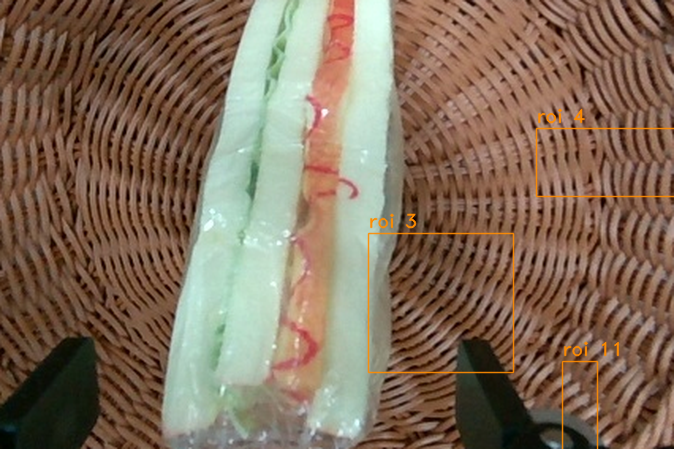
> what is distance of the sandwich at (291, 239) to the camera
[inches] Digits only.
6.2
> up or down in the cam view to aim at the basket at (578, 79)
up
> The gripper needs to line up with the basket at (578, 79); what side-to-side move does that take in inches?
4.2 to the right
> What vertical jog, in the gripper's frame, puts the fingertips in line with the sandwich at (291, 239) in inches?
1.2 up
